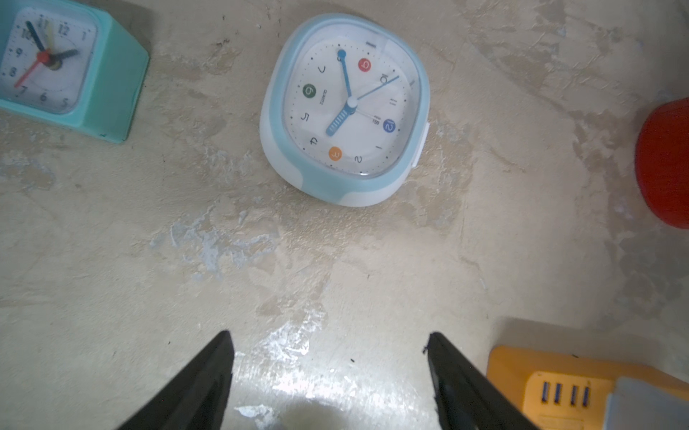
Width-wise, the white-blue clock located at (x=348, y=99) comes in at 9.5 cm.
